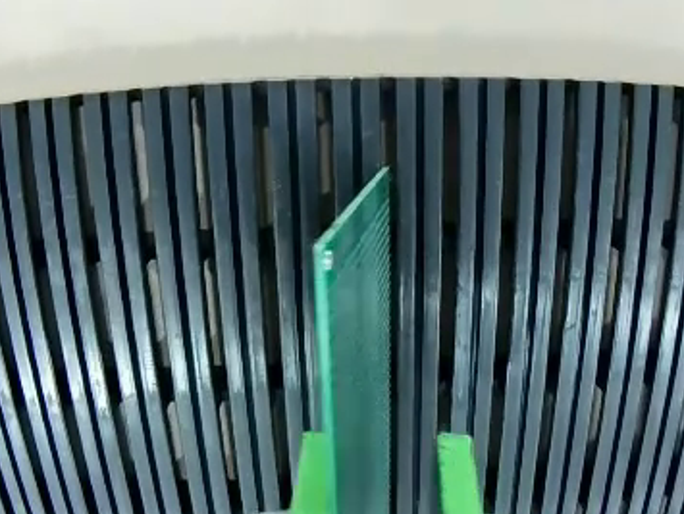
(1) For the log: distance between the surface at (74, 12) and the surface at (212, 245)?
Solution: Approximately 0.079 m.
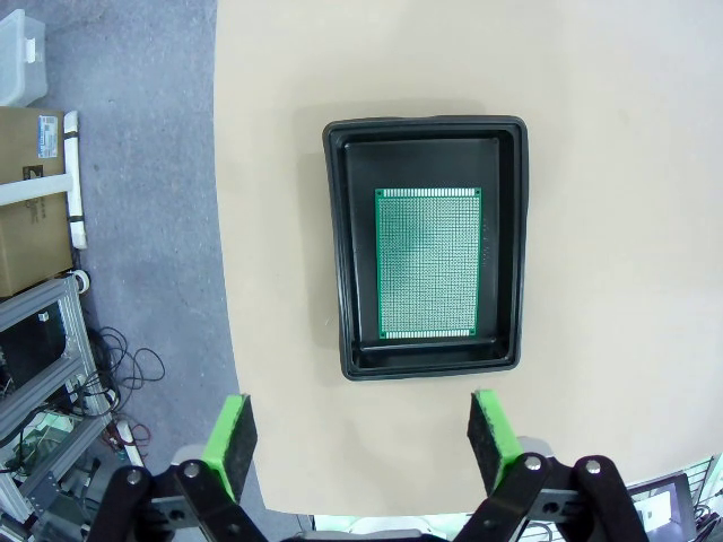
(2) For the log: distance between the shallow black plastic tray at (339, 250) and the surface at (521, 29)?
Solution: Approximately 0.220 m.
